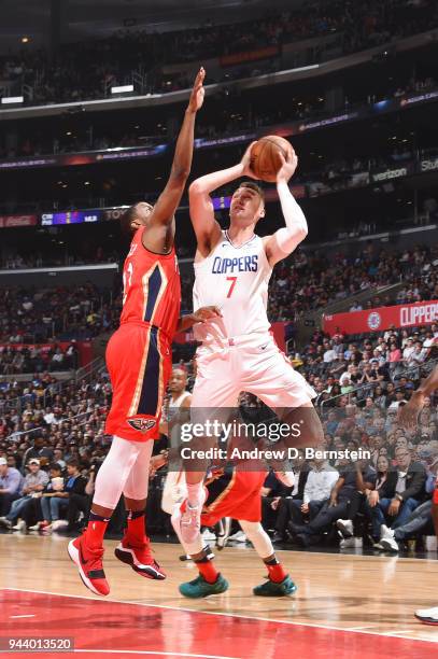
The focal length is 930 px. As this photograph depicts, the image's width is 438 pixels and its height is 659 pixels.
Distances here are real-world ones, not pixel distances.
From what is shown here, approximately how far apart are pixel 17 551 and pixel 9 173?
1251 inches

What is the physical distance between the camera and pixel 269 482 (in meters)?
12.3

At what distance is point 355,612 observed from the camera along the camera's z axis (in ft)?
18.9

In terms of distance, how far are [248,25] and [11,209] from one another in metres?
12.8

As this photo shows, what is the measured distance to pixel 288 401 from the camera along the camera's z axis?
18.8 feet

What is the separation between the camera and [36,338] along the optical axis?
33.8 meters

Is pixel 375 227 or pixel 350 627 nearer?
pixel 350 627

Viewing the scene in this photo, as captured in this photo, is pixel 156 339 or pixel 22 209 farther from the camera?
pixel 22 209

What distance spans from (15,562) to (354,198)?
1065 inches

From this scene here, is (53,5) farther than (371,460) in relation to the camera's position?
Yes

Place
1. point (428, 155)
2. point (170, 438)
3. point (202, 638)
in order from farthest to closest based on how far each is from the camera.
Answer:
point (428, 155) > point (170, 438) > point (202, 638)

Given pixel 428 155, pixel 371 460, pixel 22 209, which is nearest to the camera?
pixel 371 460

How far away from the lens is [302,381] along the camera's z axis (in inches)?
232

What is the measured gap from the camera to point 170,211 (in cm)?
552

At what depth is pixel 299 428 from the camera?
230 inches

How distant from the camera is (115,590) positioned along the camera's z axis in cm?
686

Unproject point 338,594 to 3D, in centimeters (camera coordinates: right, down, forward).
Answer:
(86, 190, 666)

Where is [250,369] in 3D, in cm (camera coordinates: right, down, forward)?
(19, 24, 564)

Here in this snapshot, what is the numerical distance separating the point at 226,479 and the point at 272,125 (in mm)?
26899

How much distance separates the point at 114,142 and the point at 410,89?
13.7 metres

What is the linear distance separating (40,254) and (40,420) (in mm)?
16777

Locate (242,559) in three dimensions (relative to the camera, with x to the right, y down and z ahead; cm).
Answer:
(25, 241, 974)

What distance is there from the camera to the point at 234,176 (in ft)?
19.0
